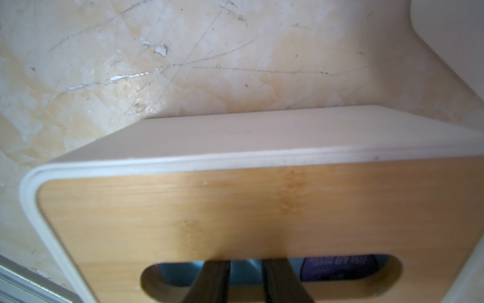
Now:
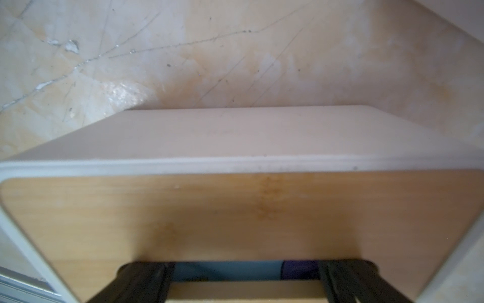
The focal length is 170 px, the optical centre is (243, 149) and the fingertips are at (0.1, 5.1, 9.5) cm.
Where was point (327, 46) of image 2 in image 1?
[386, 99]
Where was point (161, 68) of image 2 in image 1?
[239, 86]
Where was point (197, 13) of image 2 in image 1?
[286, 48]
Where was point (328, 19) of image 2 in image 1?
[393, 77]
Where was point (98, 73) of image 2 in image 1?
[177, 78]
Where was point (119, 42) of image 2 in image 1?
[208, 56]
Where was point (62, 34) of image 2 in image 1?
[157, 37]
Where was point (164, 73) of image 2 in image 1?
[240, 91]
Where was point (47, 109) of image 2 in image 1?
[113, 100]
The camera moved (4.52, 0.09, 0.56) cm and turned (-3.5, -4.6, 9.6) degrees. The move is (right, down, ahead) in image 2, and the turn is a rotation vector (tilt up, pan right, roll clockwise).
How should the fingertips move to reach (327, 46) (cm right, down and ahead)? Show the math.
Same point in image 1: (386, 99)
Lens distortion: small
With the camera's turn undone = (386, 99) rotated by (3.5, 4.6, -9.6) degrees = (403, 56)
Parallax in x = 403 - 327 = 76 px
Pixels from centre = 403 - 243 = 160 px
Depth = (focal length × move right - pixels from centre × move ahead) / parallax = (170 × 4.52 - 160 × 0.56) / 76 = (768.4 - 89.6) / 76 = 678.8 / 76 = 8.9 cm
Right of the camera ≈ 4.4 cm
Down from the camera ≈ -5.0 cm
From the fingertips = (right, down, depth) - fingertips = (4.4, -5.0, 8.9) - (0.1, 5.1, 9.5) = (4.3, -10.1, -0.6) cm
Between the fingers? no
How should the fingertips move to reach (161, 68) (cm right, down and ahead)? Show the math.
Same point in image 1: (239, 86)
Lens distortion: small
With the camera's turn undone = (239, 86) rotated by (3.5, 4.6, -9.6) degrees = (241, 74)
Parallax in x = 241 - 161 = 80 px
Pixels from centre = 241 - 243 = -2 px
Depth = (focal length × move right - pixels from centre × move ahead) / parallax = (170 × 4.52 - (-2) × 0.56) / 80 = (768.4 - (-1.12)) / 80 = 769.52 / 80 = 9.6 cm
Right of the camera ≈ -4.6 cm
Down from the camera ≈ -4.3 cm
From the fingertips = (right, down, depth) - fingertips = (-4.6, -4.3, 9.6) - (0.1, 5.1, 9.5) = (-4.7, -9.4, 0.1) cm
Between the fingers? no
